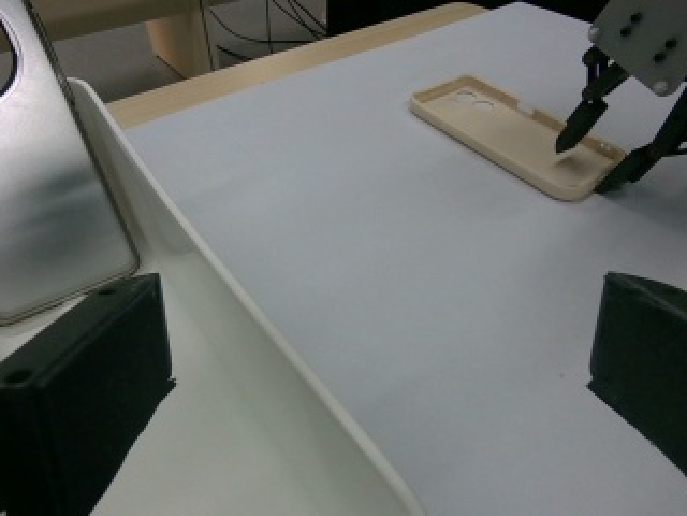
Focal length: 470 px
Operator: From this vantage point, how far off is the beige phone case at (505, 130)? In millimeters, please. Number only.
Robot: 386
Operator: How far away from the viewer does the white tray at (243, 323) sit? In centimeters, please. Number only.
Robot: 14.7
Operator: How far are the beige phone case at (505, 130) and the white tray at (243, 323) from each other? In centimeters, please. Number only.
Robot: 31.7
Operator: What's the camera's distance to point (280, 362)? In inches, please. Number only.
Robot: 5.2
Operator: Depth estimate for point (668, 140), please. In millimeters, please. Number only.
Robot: 282
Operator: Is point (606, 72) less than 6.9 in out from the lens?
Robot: no
